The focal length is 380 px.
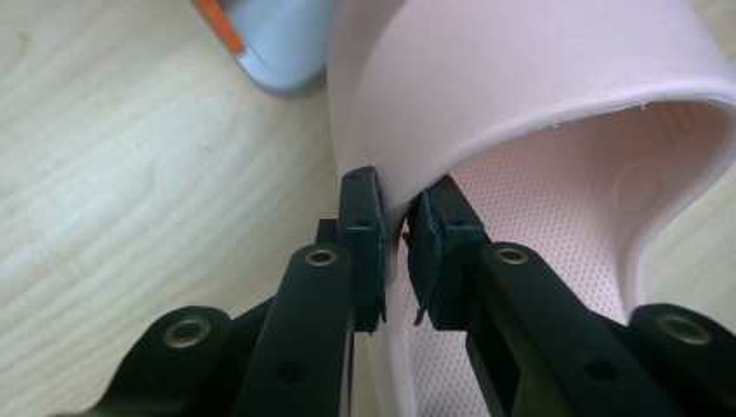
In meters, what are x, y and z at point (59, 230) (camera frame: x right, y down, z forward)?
(-0.157, 0.011, 0.190)

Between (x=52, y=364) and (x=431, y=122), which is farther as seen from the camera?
(x=52, y=364)

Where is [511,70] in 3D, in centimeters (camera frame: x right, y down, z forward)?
(3.3, -3.2, 8.8)

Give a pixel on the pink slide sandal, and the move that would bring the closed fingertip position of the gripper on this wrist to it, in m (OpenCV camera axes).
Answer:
(523, 96), offset (0.031, -0.021, -0.022)

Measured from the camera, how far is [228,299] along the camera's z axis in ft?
0.625

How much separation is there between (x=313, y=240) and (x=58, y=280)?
129mm

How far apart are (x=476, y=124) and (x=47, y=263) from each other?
0.711 feet

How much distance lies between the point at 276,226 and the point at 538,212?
0.415 ft

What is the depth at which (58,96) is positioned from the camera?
0.196 metres

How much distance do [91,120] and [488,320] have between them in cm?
21.9

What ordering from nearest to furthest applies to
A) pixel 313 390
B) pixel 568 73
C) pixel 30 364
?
1. pixel 313 390
2. pixel 568 73
3. pixel 30 364

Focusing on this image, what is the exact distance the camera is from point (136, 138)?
19.6cm

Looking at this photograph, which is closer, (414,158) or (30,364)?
(414,158)

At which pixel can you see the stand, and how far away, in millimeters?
(262, 39), 196 millimeters

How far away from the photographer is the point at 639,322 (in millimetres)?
62

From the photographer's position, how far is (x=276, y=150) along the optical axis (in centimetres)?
19.9

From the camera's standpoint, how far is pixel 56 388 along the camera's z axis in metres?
0.182

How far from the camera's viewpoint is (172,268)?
0.191m

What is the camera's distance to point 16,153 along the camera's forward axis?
192 mm
